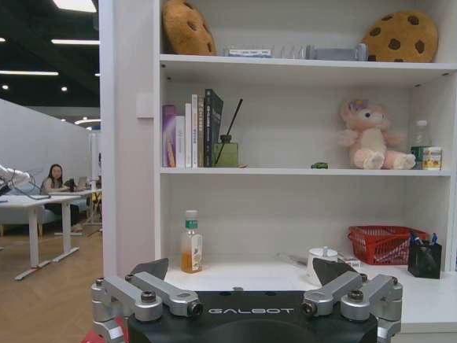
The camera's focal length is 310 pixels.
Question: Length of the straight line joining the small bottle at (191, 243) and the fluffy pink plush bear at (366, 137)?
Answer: About 734 millimeters

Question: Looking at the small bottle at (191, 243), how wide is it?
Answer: About 69 millimeters

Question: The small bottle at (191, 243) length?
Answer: About 202 millimeters

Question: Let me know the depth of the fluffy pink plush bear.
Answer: About 1124 millimeters

